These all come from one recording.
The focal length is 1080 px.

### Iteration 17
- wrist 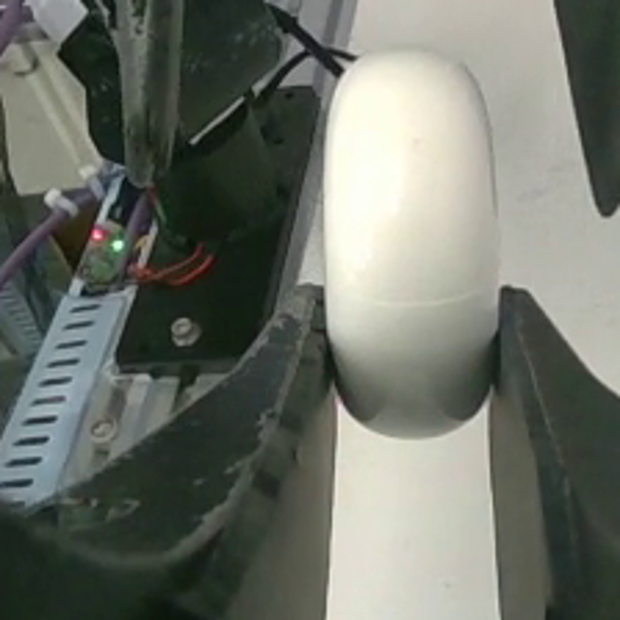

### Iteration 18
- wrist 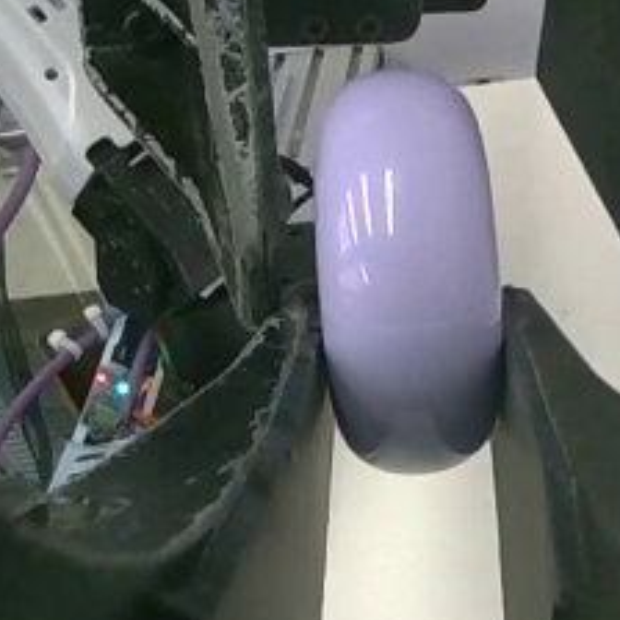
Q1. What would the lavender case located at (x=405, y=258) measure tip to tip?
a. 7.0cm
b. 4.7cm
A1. b

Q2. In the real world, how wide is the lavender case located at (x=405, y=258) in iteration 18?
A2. 1.9cm

